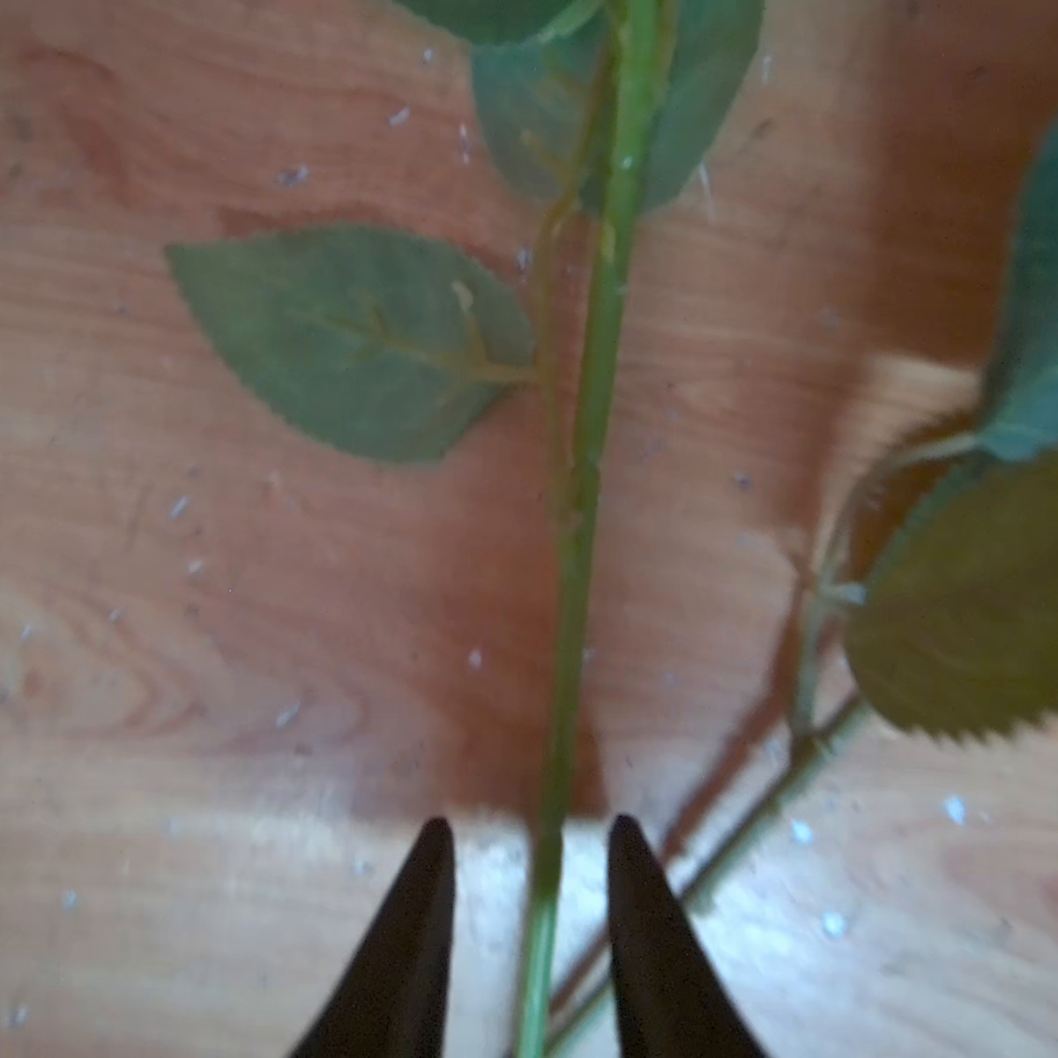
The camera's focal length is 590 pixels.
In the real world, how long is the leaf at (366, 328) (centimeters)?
Approx. 5.0 centimeters.
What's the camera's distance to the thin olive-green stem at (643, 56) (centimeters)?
Approx. 8.5 centimeters.
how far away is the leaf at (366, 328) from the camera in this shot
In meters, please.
Approx. 0.092 meters.
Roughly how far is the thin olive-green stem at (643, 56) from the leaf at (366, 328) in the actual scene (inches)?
Approx. 2.1 inches.
